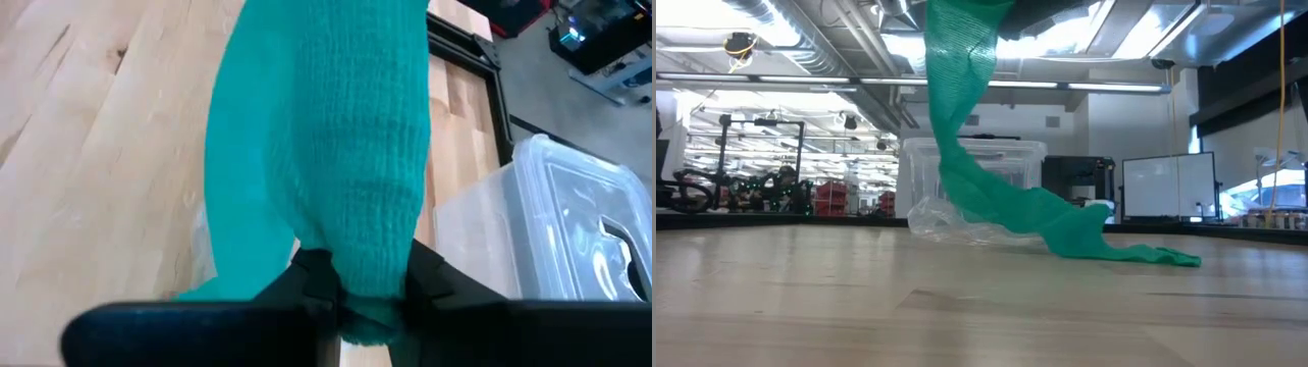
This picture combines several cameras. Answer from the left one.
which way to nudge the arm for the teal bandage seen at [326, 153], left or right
left
